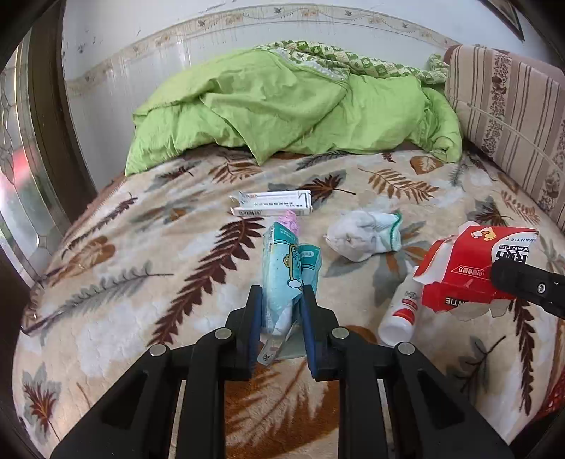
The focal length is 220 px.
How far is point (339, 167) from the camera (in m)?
0.444
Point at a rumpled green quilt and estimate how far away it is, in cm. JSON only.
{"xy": [283, 102], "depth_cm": 45.4}
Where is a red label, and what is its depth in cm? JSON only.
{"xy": [401, 314], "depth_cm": 14.2}
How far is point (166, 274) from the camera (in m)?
0.237
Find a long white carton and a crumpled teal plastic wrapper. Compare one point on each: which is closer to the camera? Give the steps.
Long white carton: pixel (272, 204), depth ≈ 31.6 cm
Crumpled teal plastic wrapper: pixel (288, 268), depth ≈ 12.0 cm
Depths: 12.0 < 31.6
Closer: crumpled teal plastic wrapper
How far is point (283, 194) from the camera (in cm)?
33.4
